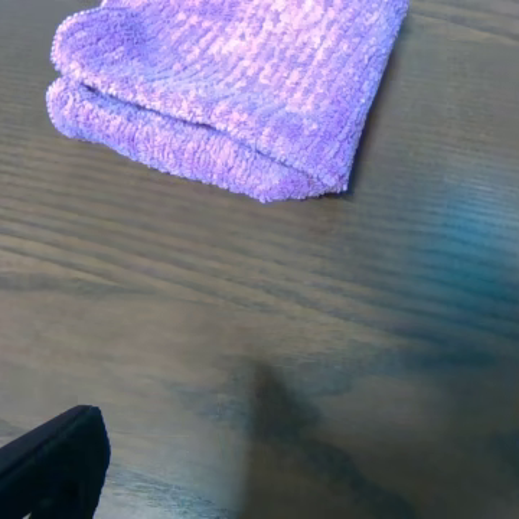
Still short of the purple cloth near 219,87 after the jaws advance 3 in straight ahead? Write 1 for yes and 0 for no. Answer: 1
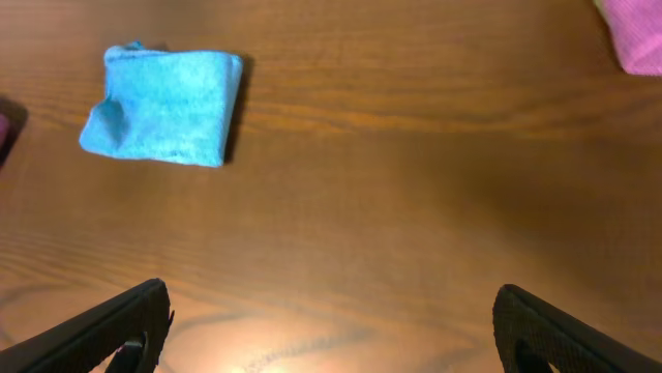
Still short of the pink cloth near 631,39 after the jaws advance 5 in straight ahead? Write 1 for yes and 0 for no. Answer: 1
